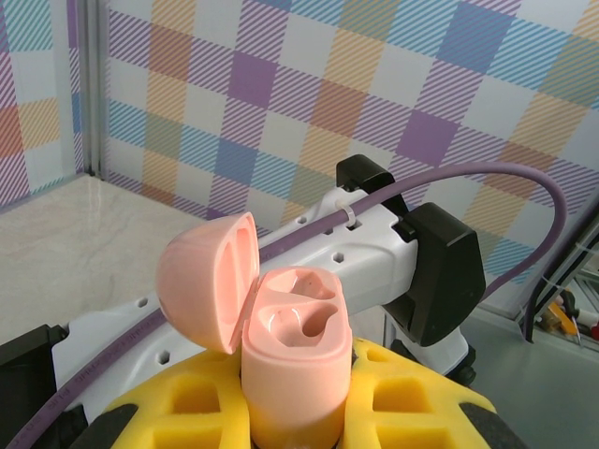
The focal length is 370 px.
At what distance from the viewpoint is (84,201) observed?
29.12 inches

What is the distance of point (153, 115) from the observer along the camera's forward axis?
800mm

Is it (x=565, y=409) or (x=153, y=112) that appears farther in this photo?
(x=153, y=112)

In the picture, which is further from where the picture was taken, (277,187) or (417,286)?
(277,187)

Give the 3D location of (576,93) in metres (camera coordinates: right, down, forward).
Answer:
(0.461, -0.217, 0.595)

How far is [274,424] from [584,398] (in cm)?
82.3

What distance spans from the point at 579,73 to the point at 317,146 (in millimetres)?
447

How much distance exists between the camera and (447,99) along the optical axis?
2.112 ft

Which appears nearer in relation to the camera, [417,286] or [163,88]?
[417,286]

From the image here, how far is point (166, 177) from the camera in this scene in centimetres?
86.3

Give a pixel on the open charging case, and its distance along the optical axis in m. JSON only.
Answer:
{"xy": [299, 337], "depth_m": 0.073}

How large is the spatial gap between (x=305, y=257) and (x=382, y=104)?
1.864 feet

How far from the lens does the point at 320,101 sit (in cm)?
69.9

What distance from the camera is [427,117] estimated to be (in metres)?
0.67

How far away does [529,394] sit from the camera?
2.025 feet

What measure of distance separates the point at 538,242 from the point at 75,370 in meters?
0.81

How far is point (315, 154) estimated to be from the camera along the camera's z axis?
75.0cm

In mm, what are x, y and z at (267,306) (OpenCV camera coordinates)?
(-5, 16, 73)
